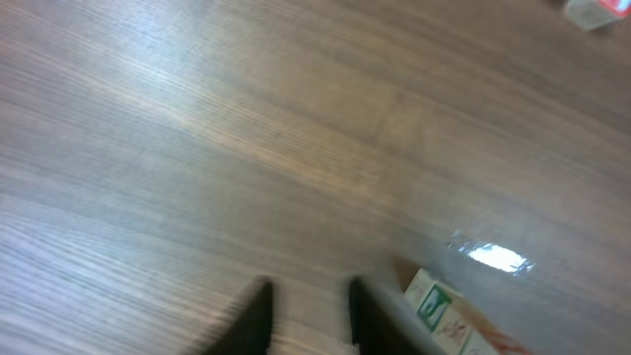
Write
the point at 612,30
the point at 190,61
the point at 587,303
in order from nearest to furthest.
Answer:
1. the point at 190,61
2. the point at 612,30
3. the point at 587,303

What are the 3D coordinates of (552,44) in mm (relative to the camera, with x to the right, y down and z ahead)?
(204, -115, 273)

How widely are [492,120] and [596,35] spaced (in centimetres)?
11.6

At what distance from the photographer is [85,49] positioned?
0.241m

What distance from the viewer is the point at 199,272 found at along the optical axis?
0.890 ft

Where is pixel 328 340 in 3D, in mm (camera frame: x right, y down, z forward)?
(11, 148, 290)

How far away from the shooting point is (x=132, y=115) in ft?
0.821

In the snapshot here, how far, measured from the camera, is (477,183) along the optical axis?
28.3 centimetres

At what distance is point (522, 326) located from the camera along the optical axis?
30.6 centimetres

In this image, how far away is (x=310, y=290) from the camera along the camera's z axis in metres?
0.282

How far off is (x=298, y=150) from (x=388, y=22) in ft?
0.419

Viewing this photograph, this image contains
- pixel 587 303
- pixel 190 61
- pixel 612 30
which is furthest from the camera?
pixel 587 303

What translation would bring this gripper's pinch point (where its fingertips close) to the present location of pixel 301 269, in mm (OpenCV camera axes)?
(-12, 46, 184)

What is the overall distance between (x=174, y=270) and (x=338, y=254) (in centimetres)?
14.1

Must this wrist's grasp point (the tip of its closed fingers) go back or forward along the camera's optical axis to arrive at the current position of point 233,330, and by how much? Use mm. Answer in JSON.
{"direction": "back", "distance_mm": 33}

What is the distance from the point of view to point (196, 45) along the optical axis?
0.248 meters

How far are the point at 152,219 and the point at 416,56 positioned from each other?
0.256 m

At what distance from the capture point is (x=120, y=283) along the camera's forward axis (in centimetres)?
26.6

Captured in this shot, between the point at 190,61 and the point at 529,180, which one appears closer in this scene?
the point at 190,61

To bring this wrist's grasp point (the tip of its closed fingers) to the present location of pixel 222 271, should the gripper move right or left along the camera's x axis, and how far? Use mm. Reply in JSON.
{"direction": "left", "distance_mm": 79}

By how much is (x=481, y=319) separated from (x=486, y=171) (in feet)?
0.417

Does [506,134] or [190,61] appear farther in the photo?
[506,134]

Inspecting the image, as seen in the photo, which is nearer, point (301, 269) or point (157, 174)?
point (157, 174)

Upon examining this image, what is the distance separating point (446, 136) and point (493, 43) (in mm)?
87

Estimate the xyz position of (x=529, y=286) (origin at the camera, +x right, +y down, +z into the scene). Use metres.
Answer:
(0.203, 0.103, 0.301)

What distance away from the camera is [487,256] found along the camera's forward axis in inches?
11.55

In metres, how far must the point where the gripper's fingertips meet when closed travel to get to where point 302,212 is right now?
0.178
